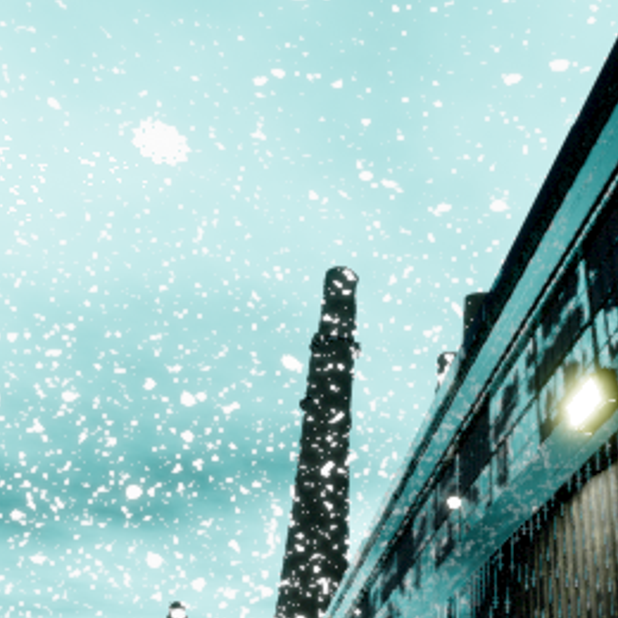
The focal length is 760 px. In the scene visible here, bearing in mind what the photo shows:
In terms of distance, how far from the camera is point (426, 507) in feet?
35.2

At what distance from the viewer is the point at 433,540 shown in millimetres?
9983

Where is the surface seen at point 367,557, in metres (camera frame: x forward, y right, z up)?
(14.68, 1.16, -4.93)

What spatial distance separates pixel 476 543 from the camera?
24.6 ft

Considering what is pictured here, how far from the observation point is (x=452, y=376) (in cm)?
919

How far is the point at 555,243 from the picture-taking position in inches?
261

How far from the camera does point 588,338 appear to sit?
5850 millimetres

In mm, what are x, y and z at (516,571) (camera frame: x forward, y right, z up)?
(6148, 1789, -2271)

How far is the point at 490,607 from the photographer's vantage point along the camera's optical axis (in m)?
6.68

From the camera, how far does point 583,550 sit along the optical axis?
193 inches

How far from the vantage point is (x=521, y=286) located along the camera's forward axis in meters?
7.40
